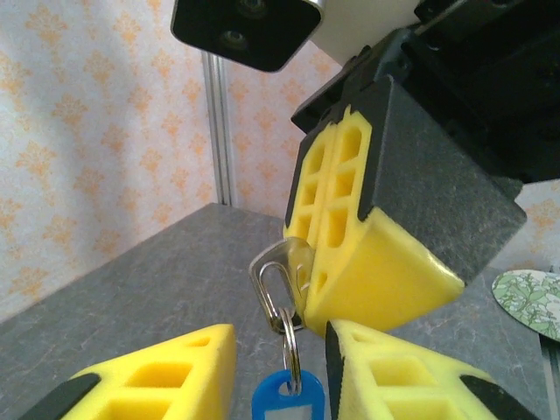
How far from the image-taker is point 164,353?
0.239 ft

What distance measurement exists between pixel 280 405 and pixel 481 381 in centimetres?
5.5

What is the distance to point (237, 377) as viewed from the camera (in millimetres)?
423

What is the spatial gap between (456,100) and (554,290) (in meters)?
0.62

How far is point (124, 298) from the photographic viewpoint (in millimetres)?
565

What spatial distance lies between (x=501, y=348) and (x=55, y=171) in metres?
0.72

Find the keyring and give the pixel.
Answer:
[290, 402]

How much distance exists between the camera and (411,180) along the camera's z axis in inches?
3.33

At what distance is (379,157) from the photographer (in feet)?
0.27

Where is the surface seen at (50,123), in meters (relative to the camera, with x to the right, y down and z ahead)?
(-0.358, -0.138, 0.542)

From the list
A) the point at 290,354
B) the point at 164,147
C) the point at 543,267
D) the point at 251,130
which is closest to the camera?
the point at 290,354

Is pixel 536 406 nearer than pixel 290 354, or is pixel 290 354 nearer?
pixel 290 354

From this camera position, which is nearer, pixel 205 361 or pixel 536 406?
pixel 205 361

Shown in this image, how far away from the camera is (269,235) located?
0.74 m

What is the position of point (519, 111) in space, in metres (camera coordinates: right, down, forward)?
(0.069, -0.028, 0.096)

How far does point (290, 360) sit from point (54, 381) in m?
0.47

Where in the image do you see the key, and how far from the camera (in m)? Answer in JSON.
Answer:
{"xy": [296, 254], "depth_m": 0.097}

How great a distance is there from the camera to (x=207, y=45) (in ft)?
0.38

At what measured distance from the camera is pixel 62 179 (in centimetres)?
57.5
